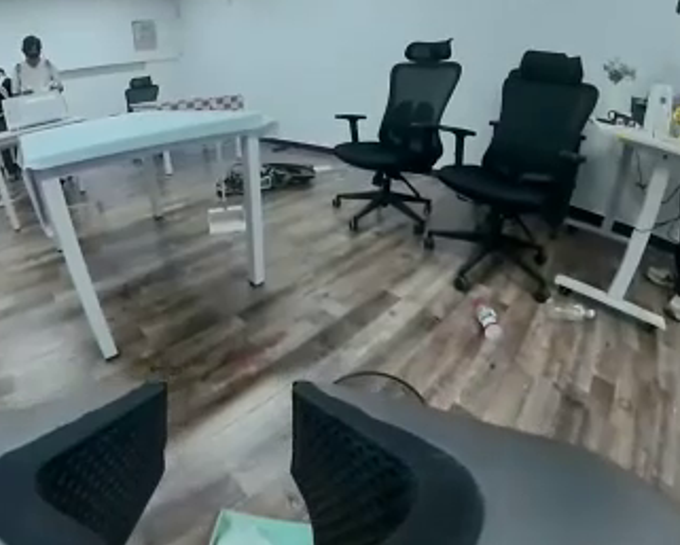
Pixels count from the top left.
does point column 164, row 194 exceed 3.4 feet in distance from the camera Yes
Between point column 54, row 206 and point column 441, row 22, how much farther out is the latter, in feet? 5.6 feet
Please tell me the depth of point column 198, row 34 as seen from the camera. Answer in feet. 13.4 feet
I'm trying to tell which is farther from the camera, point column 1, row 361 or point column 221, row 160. Point column 221, row 160
